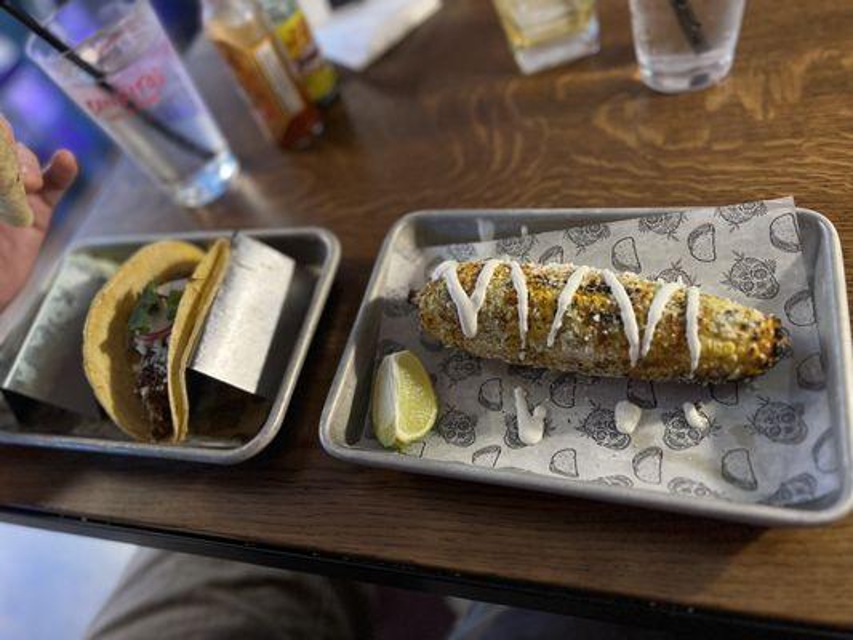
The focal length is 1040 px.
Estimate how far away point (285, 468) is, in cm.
50.5
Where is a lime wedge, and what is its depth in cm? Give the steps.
Location: (402, 400)
Edges: (402, 445), (404, 351)
Apparent size = √((404 - 402)² + (445 - 351)²) = 94 px
Real size ≈ 4.4 cm
Distance = focal length · real size / apparent size = 1040 · 4.4 / 94 = 48.7 cm
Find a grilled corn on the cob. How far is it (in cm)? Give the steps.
Location: (596, 322)
Edges: (416, 300), (784, 348)
Apparent size = √((784 - 416)² + (348 - 300)²) = 371 px
Real size ≈ 16.8 cm
Distance = focal length · real size / apparent size = 1040 · 16.8 / 371 = 47.1 cm
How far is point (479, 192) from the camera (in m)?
0.600
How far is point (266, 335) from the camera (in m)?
0.534
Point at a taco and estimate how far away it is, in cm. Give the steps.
Location: (151, 336)
Edges: (125, 431), (176, 242)
Apparent size = √((176 - 125)² + (431 - 242)²) = 196 px
Real size ≈ 10.2 cm
Distance = focal length · real size / apparent size = 1040 · 10.2 / 196 = 54.1 cm
